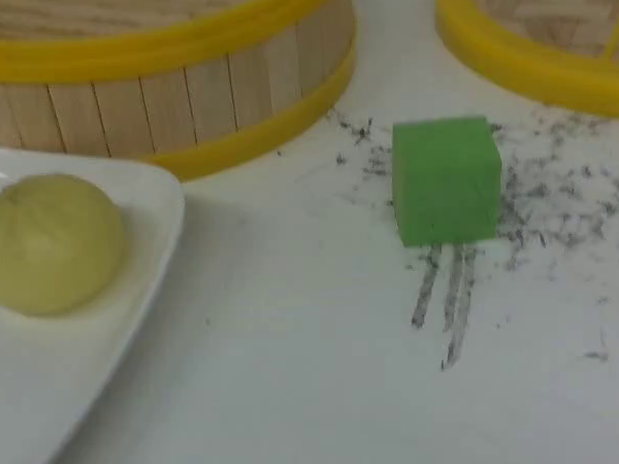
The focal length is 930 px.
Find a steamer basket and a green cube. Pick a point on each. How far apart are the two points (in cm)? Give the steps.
Steamer basket: pixel (167, 70), depth ~ 36.2 cm
Green cube: pixel (443, 150), depth ~ 33.5 cm
Offset in the image plane ~ 10.8 cm
Depth offset = 36.2 - 33.5 = 2.7 cm
Distance = sqrt(offset in the image plane**2 + depth offset**2) = sqrt(10.8**2 + 2.7**2) = 11.1 cm
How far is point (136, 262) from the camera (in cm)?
34.1
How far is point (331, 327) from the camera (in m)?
0.323
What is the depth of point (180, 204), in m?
0.344
